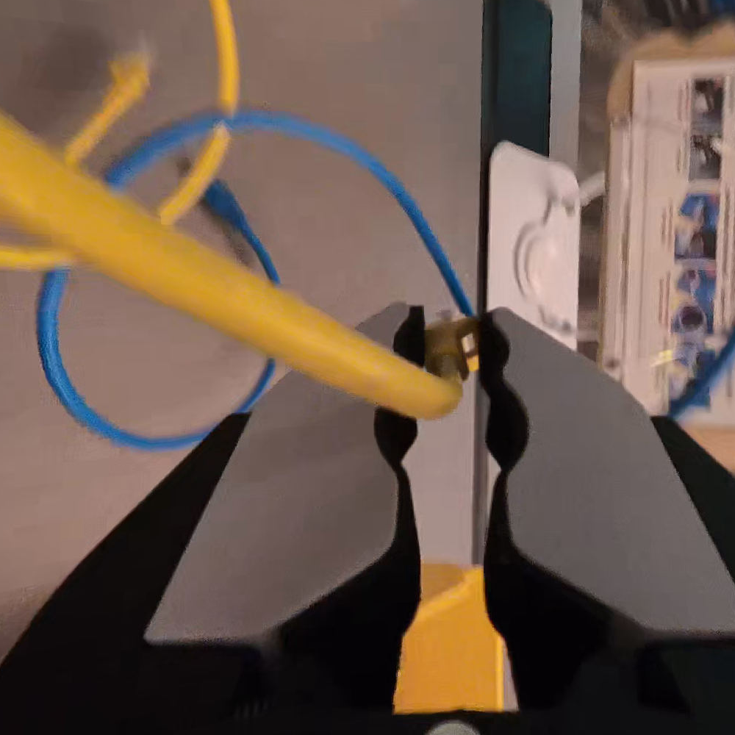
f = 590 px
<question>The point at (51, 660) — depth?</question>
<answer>around 6.9 centimeters</answer>
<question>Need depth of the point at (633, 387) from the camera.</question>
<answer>around 44.0 centimeters</answer>
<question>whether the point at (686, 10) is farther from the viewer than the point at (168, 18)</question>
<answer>nope</answer>
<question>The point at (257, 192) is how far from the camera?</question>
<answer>around 39.7 centimeters</answer>
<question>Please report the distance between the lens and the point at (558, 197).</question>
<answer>around 61.7 centimeters</answer>
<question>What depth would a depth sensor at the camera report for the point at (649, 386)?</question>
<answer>around 43.6 centimeters</answer>
